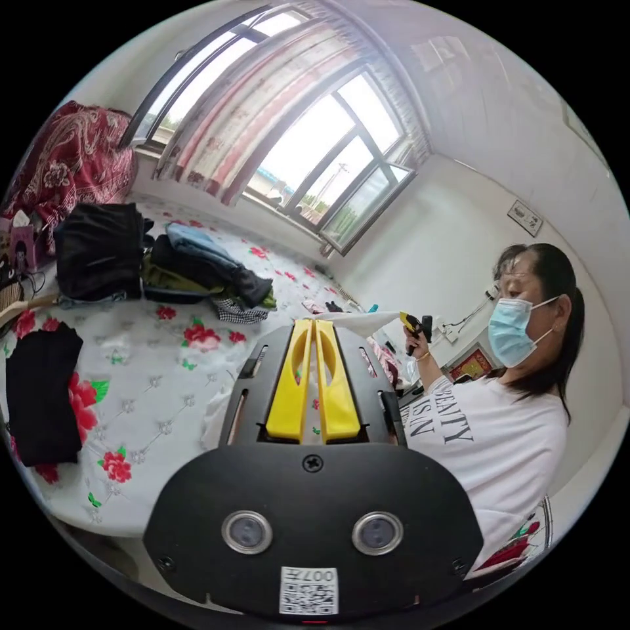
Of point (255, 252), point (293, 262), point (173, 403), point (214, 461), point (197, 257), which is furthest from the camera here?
point (293, 262)

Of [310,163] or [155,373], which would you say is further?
[310,163]

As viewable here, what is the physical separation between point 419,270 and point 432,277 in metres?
0.171

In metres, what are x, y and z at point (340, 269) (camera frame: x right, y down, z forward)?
(0.321, -0.737, 2.521)

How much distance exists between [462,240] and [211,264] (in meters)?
2.315

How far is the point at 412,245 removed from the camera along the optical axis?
190.8 cm

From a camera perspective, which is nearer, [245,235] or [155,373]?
[155,373]

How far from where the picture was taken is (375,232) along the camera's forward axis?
2.173 metres

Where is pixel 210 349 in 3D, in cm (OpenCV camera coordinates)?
(-39.1, 10.0, 60.6)

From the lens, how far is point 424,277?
6.077 feet

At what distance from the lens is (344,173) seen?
5.964 ft

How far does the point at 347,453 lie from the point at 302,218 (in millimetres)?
2423

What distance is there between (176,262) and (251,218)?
4.345 ft

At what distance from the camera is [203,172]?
991 mm

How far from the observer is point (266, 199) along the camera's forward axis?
65.12 inches

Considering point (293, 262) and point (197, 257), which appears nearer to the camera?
point (197, 257)

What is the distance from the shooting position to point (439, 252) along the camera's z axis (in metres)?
1.728

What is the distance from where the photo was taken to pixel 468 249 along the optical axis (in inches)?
60.10

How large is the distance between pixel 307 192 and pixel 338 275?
117.0 centimetres

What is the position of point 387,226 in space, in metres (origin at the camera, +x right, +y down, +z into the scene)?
(0.889, -1.205, 2.070)

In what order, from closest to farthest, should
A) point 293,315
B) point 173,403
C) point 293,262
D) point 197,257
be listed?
1. point 173,403
2. point 197,257
3. point 293,315
4. point 293,262

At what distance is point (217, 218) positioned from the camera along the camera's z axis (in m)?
1.365

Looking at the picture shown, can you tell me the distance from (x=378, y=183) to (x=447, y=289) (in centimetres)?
155.9
